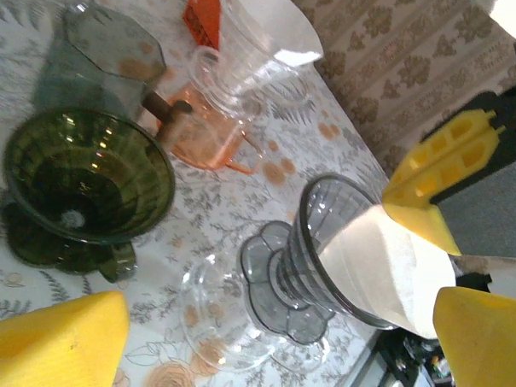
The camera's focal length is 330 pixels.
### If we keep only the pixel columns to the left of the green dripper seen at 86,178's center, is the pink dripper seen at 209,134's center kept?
no

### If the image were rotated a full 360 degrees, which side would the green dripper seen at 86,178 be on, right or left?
left

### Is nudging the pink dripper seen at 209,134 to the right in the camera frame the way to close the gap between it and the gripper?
yes

